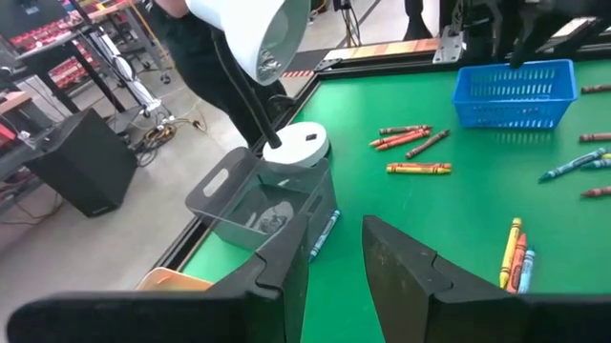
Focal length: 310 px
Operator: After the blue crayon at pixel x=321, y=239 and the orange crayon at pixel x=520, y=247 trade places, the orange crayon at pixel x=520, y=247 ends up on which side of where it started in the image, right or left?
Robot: left
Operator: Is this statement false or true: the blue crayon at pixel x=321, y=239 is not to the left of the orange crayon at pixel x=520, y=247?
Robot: false
